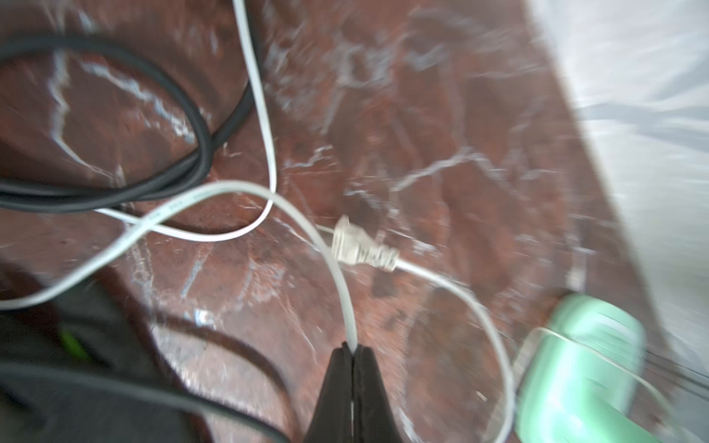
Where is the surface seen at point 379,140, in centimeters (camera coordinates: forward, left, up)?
(18.6, -1.9, 5.6)

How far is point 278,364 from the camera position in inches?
6.96

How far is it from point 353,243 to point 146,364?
5.43 inches

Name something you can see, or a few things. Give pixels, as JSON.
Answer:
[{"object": "thin white cord", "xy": [333, 268]}]

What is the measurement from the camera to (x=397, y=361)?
0.215 m

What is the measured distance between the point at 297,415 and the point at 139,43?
0.788 feet

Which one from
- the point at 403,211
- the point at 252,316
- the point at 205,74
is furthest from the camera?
the point at 403,211

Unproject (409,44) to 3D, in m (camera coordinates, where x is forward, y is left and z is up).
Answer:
(0.186, -0.042, 0.123)

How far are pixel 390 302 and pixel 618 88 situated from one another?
314mm

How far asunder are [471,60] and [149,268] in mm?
271

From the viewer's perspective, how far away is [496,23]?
0.214m

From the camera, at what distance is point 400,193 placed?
0.197 meters

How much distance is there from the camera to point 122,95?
129 millimetres

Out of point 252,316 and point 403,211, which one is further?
point 403,211

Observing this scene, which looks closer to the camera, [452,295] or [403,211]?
[403,211]

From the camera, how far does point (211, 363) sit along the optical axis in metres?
0.160

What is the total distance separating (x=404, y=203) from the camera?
0.200m

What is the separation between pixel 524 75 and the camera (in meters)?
0.232
